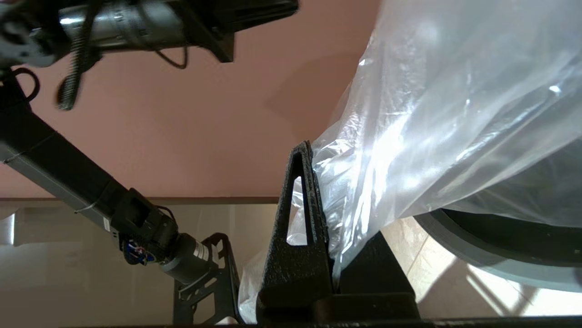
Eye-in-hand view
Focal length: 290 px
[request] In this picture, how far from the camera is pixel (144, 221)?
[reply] 49.6 centimeters.
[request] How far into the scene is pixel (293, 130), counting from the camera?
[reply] 75.9 centimeters.
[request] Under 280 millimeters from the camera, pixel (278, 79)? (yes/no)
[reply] No.
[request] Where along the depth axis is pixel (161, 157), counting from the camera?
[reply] 71.0 centimeters.
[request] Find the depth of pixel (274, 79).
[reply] 67.6 centimeters.
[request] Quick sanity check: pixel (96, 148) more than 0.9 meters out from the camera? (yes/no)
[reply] No.
